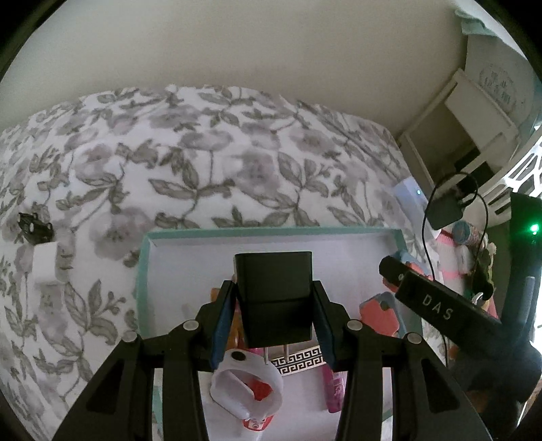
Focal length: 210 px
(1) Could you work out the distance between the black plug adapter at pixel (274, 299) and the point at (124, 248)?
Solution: 15.9 centimeters
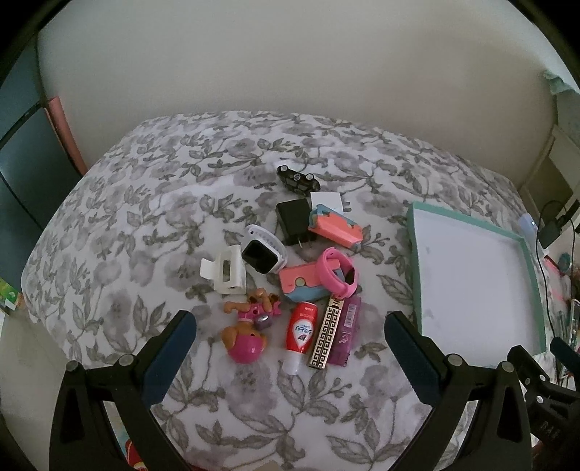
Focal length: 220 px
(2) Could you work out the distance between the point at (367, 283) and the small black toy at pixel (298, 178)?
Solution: 17.8 centimeters
